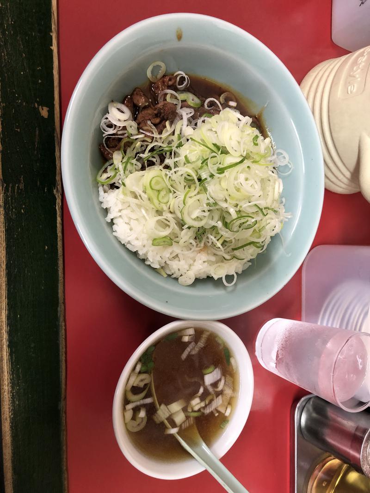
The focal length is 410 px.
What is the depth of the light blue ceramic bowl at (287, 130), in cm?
28.4
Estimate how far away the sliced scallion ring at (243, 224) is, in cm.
28.0
